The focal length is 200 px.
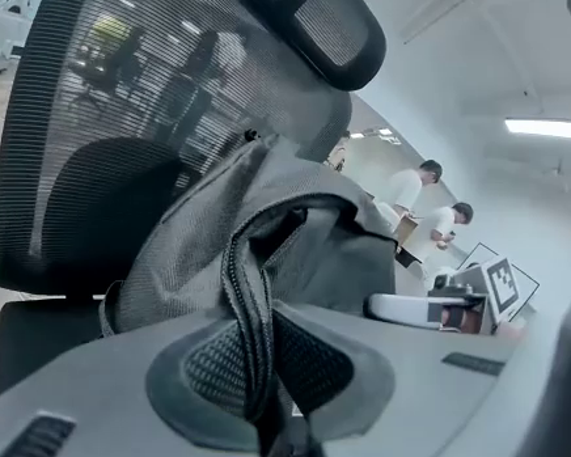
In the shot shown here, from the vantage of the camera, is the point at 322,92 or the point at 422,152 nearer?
the point at 322,92

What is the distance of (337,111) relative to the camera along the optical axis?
353 mm

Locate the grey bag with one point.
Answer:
(231, 220)

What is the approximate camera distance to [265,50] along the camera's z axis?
0.681 ft

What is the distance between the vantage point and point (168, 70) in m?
0.150

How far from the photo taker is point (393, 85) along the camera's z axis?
8.066 feet

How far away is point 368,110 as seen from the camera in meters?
2.760

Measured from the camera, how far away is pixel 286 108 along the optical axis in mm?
279

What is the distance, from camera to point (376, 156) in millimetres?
4388

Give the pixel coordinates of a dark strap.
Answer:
(254,329)

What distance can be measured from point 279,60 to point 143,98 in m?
0.196

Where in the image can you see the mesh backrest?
(101,67)

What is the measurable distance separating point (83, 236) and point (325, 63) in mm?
440

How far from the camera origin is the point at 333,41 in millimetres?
239

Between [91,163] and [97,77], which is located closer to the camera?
[97,77]

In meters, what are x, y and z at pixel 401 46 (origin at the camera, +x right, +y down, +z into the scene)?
(1.914, -2.714, 2.161)

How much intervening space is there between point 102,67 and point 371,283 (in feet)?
1.129

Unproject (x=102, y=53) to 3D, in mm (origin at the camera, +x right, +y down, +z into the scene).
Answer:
(-168, -164, 96)

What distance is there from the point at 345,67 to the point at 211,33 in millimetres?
227

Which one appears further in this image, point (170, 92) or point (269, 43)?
point (269, 43)
